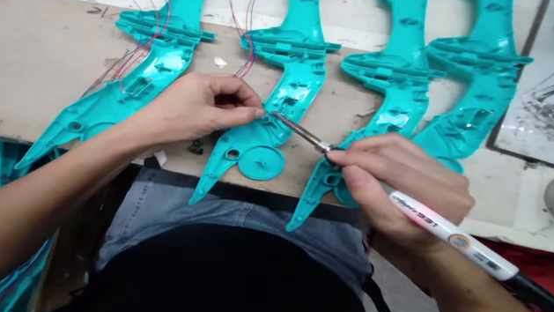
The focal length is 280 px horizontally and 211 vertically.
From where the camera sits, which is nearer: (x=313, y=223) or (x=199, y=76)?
(x=199, y=76)

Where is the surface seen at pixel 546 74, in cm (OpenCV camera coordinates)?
(26.3, -11.1, 31.3)

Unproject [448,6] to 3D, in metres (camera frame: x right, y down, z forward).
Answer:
(0.189, -0.220, 0.313)

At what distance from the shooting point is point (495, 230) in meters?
0.327

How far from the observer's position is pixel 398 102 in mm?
298

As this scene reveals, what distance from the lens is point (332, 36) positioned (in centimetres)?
28.9

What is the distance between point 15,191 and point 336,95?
29.3 centimetres

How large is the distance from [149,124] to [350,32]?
0.808ft

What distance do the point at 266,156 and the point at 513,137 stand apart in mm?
237

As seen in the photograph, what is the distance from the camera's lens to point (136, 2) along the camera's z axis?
0.241 m

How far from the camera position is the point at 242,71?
0.814ft

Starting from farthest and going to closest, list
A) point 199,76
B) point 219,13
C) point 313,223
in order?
1. point 313,223
2. point 219,13
3. point 199,76

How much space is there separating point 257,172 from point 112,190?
13.47 inches

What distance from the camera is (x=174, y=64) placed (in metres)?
0.261

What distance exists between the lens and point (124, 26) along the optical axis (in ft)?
0.793

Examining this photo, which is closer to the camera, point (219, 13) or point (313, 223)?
point (219, 13)

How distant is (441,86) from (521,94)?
70mm

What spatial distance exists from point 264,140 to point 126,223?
10.24 inches

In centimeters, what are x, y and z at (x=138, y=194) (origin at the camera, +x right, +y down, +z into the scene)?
(-19.5, 7.1, 39.1)

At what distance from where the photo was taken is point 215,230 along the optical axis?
108.1cm

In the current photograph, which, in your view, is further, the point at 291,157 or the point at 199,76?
the point at 291,157

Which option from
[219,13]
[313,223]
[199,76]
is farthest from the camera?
[313,223]

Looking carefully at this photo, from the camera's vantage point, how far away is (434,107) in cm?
31.4
